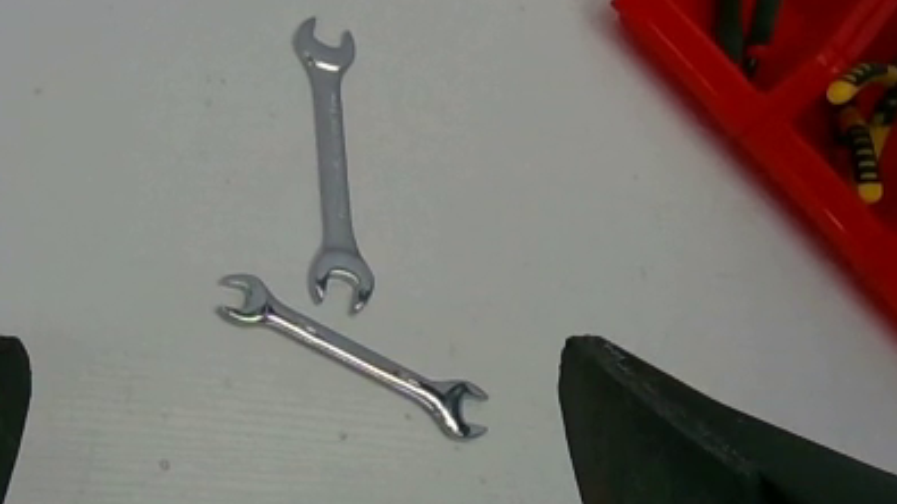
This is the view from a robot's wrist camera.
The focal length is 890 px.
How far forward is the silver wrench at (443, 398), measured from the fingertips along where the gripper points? 0.141 m
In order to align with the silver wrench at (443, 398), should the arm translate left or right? right
